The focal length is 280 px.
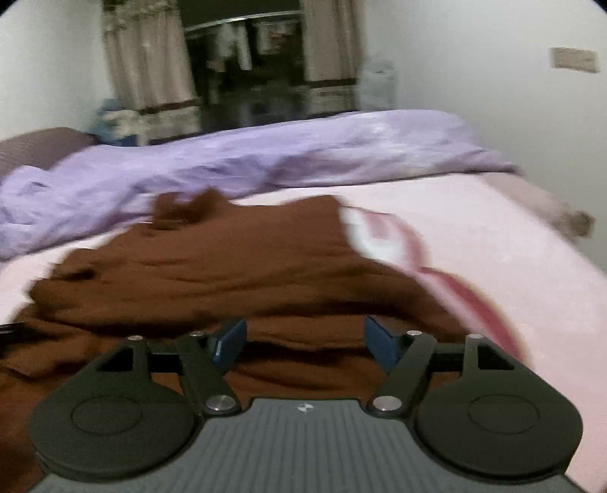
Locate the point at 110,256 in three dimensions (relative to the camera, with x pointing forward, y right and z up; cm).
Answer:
(31.1, -25.9, 0.0)

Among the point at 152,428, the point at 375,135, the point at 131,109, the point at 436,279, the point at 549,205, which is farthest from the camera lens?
the point at 131,109

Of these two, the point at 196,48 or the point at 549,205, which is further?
the point at 196,48

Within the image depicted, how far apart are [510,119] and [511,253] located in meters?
1.219

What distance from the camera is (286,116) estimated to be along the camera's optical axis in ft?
10.374

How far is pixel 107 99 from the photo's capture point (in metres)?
1.995

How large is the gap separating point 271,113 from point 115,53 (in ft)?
6.568

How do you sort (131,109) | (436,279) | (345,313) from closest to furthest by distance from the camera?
(345,313), (436,279), (131,109)

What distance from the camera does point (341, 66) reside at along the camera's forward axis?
2223 mm

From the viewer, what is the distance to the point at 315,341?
201mm

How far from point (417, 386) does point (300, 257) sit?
221 mm

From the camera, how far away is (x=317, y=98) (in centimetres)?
233.2

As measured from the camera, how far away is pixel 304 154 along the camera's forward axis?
584mm

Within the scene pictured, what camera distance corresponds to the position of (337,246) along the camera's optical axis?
0.968 feet

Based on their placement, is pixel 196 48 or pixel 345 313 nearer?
pixel 345 313

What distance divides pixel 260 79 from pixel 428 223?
126.96 inches

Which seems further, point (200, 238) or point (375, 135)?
point (375, 135)

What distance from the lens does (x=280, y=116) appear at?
315.4cm

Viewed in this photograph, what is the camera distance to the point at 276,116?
3146mm

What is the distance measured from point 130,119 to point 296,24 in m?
2.063

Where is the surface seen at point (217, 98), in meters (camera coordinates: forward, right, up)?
(2.905, -1.072, 1.881)

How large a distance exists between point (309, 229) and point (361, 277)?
4.04 inches

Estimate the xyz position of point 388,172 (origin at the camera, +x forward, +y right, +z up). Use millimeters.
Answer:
(573, 171, 177)
